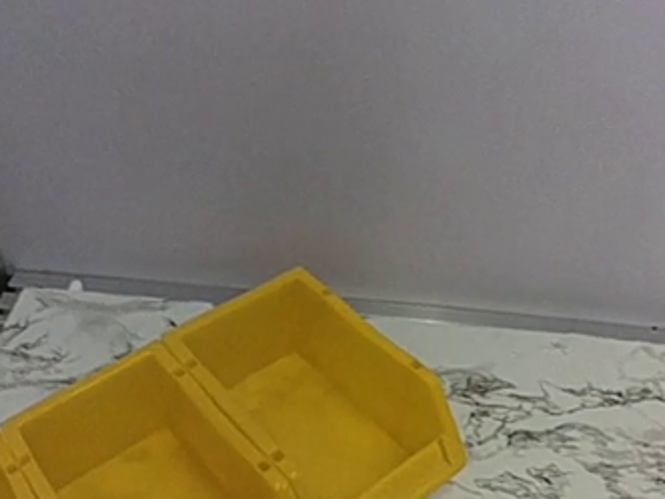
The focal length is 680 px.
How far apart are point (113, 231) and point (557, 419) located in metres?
0.408

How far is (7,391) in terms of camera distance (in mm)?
488

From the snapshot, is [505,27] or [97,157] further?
[97,157]

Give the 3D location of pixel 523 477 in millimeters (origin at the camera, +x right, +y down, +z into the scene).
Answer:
(135, 162, 448)

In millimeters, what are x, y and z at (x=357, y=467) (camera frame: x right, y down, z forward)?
(16, 150, 448)

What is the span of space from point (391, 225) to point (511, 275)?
0.381 feet

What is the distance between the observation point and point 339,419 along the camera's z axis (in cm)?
48.0

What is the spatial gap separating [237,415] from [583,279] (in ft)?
1.115

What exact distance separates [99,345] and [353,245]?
0.228 metres

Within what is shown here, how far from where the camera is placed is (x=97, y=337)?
538 millimetres

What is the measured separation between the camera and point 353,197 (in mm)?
540

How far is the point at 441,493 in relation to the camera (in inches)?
17.21

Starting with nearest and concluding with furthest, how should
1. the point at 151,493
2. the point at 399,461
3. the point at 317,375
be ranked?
the point at 151,493 → the point at 399,461 → the point at 317,375

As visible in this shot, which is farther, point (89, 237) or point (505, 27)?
point (89, 237)

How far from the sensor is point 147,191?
0.554 m

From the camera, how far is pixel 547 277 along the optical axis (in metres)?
0.570

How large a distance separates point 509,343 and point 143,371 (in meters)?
0.303

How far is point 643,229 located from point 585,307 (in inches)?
3.81

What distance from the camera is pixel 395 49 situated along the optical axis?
46.0cm

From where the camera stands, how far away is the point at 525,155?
19.69 inches

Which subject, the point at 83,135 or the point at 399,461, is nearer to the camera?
the point at 399,461

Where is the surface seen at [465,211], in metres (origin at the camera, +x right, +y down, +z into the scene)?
(0.107, -0.031, 0.537)

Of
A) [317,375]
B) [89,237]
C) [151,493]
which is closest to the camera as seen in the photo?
[151,493]
